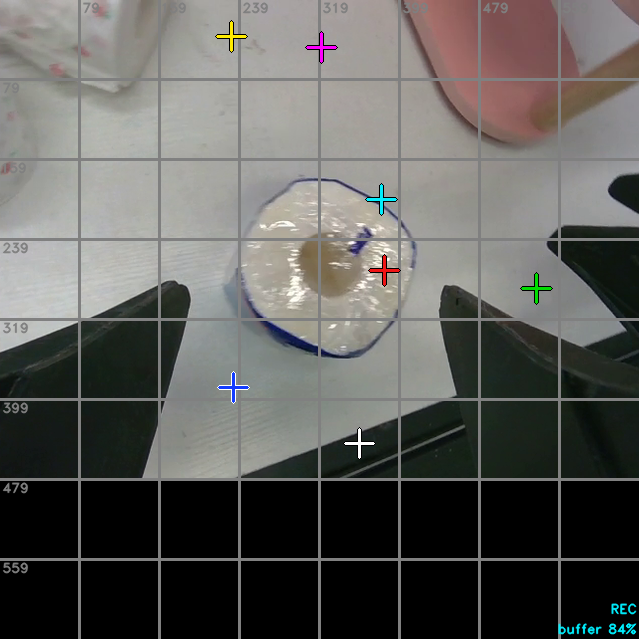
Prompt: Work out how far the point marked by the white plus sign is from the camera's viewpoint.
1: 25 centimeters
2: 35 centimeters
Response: 2

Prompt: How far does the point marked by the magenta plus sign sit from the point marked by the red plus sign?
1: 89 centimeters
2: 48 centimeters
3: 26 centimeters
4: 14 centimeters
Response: 3

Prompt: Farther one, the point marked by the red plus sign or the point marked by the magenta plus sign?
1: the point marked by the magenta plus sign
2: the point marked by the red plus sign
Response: 1

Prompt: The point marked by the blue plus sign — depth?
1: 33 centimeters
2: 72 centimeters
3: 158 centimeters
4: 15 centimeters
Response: 1

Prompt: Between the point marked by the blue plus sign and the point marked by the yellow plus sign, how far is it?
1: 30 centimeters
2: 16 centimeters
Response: 1

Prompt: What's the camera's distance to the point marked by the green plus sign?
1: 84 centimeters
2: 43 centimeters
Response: 2

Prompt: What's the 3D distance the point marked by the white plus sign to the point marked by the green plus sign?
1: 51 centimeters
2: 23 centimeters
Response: 2

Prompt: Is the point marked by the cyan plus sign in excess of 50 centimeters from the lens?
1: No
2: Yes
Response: 1

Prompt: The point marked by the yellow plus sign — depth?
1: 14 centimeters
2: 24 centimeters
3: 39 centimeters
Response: 3

